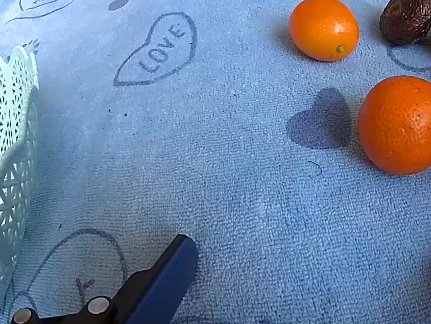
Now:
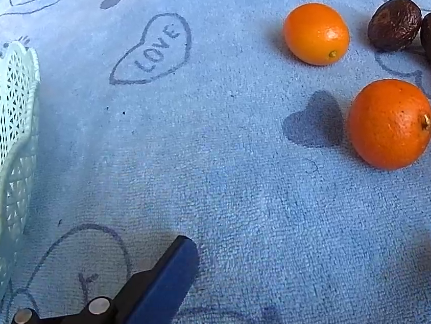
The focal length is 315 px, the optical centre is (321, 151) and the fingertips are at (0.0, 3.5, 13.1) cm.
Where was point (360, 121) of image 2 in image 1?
[370, 122]
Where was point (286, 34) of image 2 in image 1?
[292, 29]
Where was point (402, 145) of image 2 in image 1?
[416, 152]
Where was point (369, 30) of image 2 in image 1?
[381, 24]
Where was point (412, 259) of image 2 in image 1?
[422, 273]
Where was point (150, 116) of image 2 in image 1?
[151, 118]
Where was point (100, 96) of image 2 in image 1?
[105, 98]
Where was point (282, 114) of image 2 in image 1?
[286, 114]
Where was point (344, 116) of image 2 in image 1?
[353, 115]
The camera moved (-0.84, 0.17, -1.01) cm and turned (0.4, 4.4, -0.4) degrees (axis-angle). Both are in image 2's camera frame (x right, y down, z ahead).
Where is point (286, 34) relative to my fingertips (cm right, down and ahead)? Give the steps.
Match in image 1: (292, 29)
Lens distortion: small
Without the rotation = (292, 29) rotated by (-0.4, -4.4, 0.4) degrees = (268, 30)
Parallax in x = 268 − 286 = -18 px
Pixels from centre = 268 − 321 = -53 px
Depth = (focal length × move right − pixels from centre × move ahead) ÷ parallax = (315 × (-0.84) − (-53) × (-1.01)) ÷ (-18) = (-264.6 − 53.53) ÷ (-18) = -318.13 ÷ (-18) = 17.7 cm
Right of the camera ≈ -2.1 cm
Down from the camera ≈ -6.9 cm
Offset = (right, down, depth) − fingertips = (-2.1, -6.9, 17.7) − (0.0, 3.5, 13.1) = (-2.1, -10.4, 4.6) cm
Is that point where the fingertips would close? no
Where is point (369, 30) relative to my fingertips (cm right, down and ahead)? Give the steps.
Match in image 1: (381, 24)
Lens distortion: large, but it mostly cancels out here
Without the rotation = (381, 24) rotated by (-0.4, -4.4, 0.4) degrees = (357, 28)
Parallax in x = 357 − 369 = -12 px
Pixels from centre = 357 − 321 = 36 px
Depth = (focal length × move right − pixels from centre × move ahead) ÷ parallax = (315 × (-0.84) − 36 × (-1.01)) ÷ (-12) = (-264.6 − (-36.36)) ÷ (-12) = -228.24 ÷ (-12) = 19.0 cm
Right of the camera ≈ 3.1 cm
Down from the camera ≈ -7.7 cm
Offset = (right, down, depth) − fingertips = (3.1, -7.7, 19.0) − (0.0, 3.5, 13.1) = (3.1, -11.2, 5.9) cm
Is that point where the fingertips would close? no
